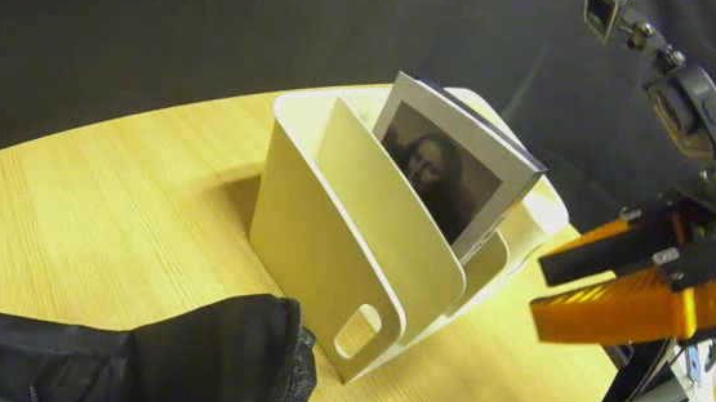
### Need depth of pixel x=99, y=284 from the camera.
Around 14.1in.

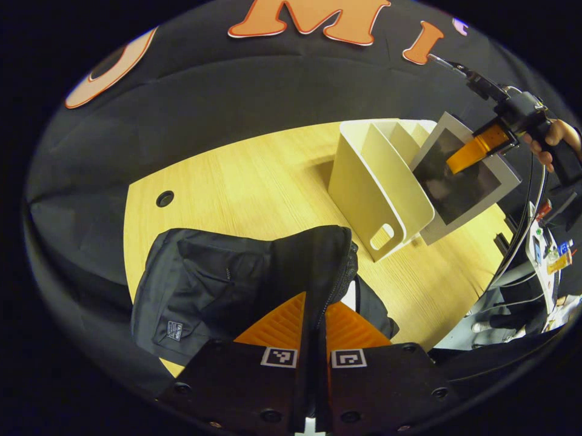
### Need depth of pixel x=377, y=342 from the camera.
Around 2.8in.

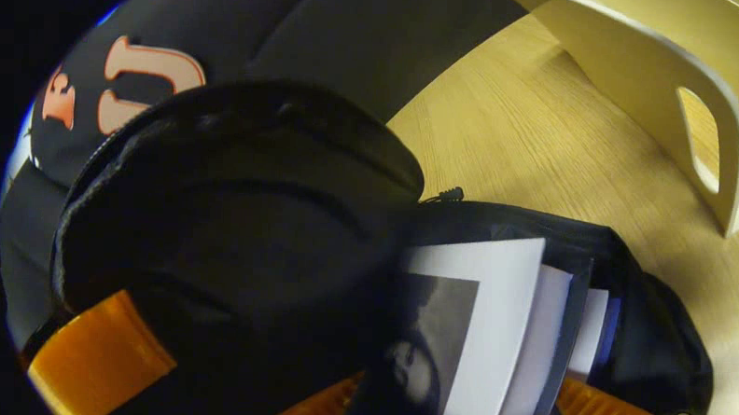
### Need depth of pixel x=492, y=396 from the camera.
Around 2.5in.

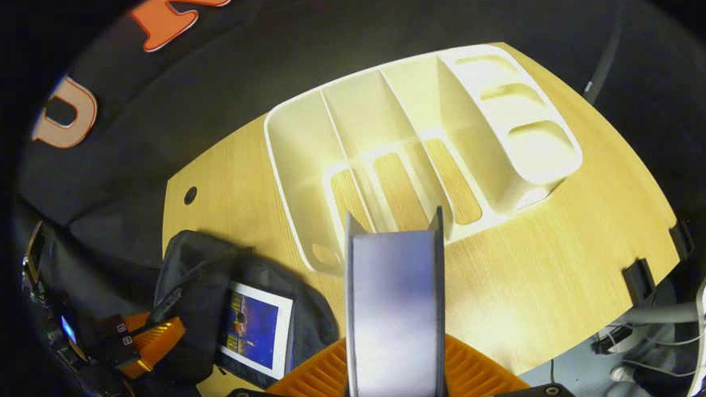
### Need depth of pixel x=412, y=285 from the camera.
Around 4.2in.

